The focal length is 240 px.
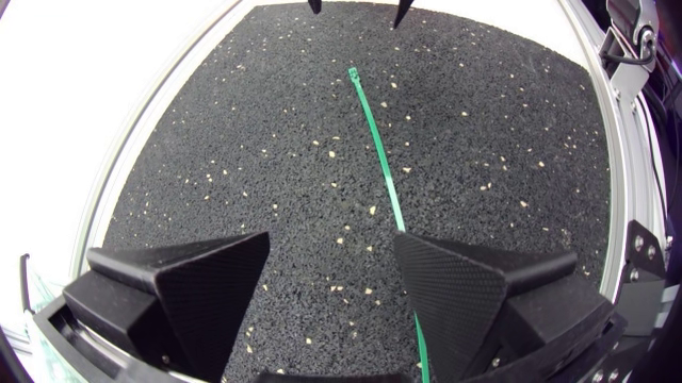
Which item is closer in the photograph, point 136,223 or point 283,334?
point 283,334

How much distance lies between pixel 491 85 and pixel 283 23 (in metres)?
0.302

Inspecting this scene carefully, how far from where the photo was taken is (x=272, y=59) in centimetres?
28.3

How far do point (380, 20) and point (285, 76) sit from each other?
147 mm

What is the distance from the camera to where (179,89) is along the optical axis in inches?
12.86

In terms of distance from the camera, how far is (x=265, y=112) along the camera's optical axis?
0.801ft

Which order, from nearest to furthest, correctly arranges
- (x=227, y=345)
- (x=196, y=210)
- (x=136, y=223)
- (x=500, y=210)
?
(x=227, y=345)
(x=500, y=210)
(x=196, y=210)
(x=136, y=223)

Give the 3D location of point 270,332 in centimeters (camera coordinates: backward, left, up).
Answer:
(-15.5, 4.8, -12.5)

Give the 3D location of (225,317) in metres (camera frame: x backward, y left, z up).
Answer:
(-0.062, 0.034, -0.046)

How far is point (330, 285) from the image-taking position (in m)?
0.161

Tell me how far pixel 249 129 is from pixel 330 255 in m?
0.154

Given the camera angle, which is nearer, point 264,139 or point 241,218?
point 241,218

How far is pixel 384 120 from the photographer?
203 mm

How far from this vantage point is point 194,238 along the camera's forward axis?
8.11 inches

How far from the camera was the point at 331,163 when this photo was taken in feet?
0.655

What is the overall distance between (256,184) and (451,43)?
0.261m

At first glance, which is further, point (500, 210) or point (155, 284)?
point (500, 210)

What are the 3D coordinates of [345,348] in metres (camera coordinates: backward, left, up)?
(-0.139, -0.010, -0.125)

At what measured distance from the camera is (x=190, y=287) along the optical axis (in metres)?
0.049

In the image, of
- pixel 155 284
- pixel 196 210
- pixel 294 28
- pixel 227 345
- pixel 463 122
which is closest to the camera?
pixel 155 284

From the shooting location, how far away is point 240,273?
74mm

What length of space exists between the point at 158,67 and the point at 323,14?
0.343 meters

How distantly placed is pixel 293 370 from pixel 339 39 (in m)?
0.343
